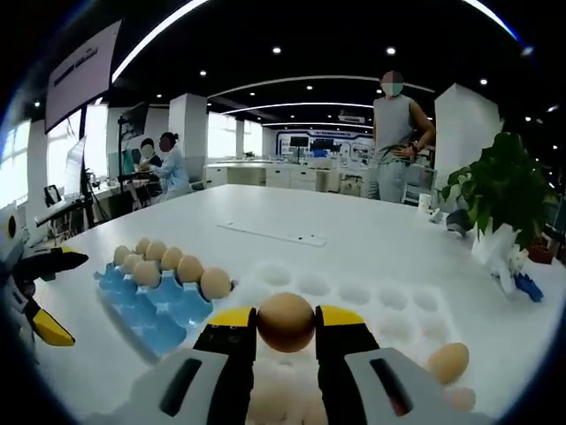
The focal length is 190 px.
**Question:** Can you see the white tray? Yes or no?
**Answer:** yes

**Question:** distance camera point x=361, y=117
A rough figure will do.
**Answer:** about 526cm

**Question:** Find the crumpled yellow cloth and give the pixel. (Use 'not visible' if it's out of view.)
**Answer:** not visible

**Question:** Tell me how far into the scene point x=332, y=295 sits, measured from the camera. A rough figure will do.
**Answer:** about 21cm

